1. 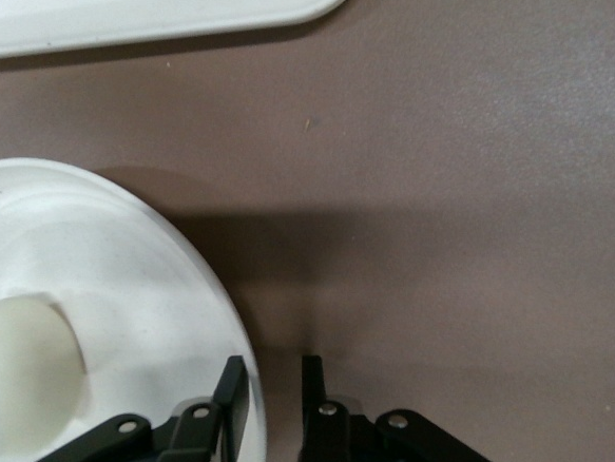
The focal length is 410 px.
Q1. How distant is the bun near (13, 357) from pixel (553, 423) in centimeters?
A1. 20.3 cm

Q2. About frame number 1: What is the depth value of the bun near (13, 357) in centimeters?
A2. 15.6 cm

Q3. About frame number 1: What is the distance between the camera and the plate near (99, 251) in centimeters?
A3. 17.1 cm

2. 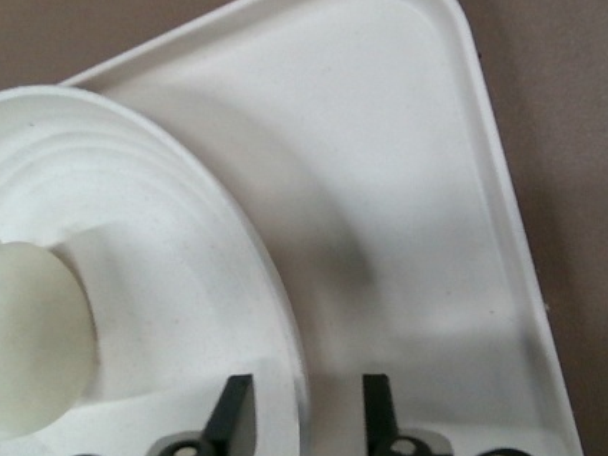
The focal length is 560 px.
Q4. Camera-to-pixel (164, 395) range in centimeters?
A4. 20.5 cm

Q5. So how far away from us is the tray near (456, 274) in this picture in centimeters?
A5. 15.6 cm

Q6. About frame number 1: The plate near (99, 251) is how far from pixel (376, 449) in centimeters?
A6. 13.4 cm

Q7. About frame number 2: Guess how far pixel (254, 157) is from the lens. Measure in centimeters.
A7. 18.2 cm

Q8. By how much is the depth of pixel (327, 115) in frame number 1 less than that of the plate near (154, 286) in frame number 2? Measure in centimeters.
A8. 5.0 cm

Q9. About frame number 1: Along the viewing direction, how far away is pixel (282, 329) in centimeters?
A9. 16.5 cm

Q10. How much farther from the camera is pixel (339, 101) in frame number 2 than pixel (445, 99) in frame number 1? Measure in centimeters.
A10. 2.7 cm

